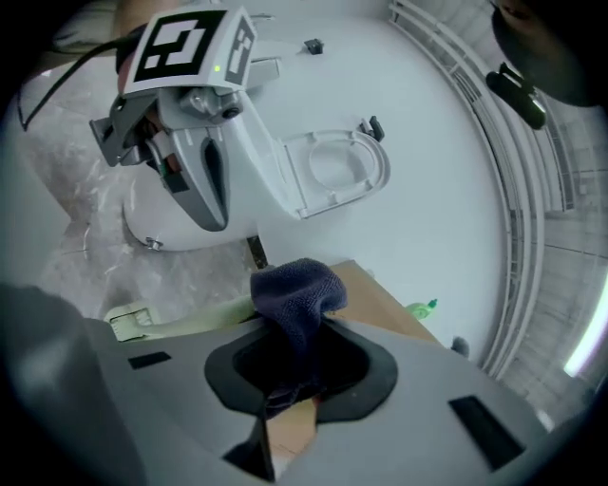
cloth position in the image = (296, 296)
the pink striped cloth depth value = Pink striped cloth not found.
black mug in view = Nope.
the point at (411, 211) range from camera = 83 centimetres.
